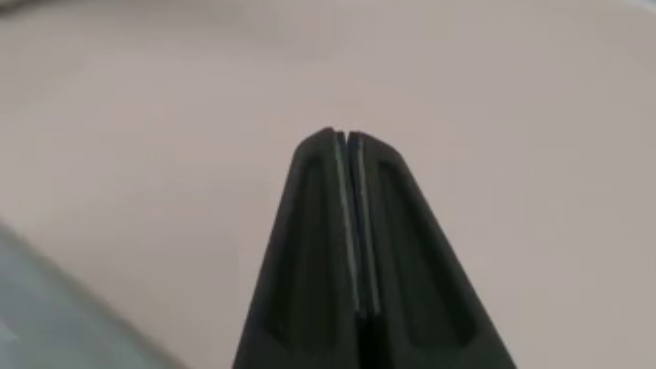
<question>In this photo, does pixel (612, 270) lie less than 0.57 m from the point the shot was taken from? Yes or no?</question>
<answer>Yes</answer>
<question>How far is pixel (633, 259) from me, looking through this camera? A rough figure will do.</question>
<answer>0.35 m</answer>
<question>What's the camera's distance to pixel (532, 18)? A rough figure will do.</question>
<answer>0.48 m</answer>
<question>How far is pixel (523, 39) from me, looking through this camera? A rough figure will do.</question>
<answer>0.46 m</answer>
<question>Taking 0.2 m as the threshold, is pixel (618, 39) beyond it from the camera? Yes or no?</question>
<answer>Yes</answer>
